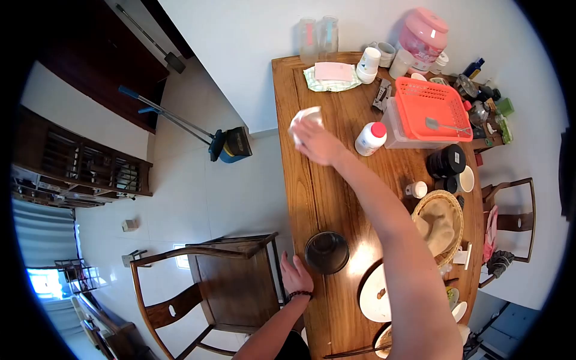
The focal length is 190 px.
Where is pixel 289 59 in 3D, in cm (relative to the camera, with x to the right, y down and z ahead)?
(-1.1, -45.0, 61.4)

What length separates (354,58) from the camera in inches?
23.08

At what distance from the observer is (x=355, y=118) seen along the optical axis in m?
0.544

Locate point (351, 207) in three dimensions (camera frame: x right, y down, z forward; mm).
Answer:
(167, 91, 504)

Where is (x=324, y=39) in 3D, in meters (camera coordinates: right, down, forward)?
(0.108, -0.468, 0.498)

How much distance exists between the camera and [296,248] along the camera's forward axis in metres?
0.494

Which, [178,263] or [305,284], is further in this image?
[178,263]

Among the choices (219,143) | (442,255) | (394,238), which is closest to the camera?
(394,238)

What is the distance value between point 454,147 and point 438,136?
92 mm

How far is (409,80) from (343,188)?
0.361 metres

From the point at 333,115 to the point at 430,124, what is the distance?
0.998 feet

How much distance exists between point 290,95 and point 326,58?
24.4cm

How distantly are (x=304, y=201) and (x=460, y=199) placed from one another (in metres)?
0.573

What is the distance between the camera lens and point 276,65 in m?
0.611

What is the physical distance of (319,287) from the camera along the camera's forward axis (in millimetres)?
473

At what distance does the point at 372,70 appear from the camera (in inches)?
19.76

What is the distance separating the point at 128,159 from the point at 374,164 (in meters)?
1.934

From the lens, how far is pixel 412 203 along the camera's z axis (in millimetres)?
483

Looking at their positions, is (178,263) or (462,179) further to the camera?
(178,263)

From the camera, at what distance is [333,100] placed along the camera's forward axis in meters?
0.566

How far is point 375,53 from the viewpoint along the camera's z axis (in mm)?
447

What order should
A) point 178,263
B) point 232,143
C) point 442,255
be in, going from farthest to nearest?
1. point 178,263
2. point 232,143
3. point 442,255

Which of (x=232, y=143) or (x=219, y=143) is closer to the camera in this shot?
(x=219, y=143)
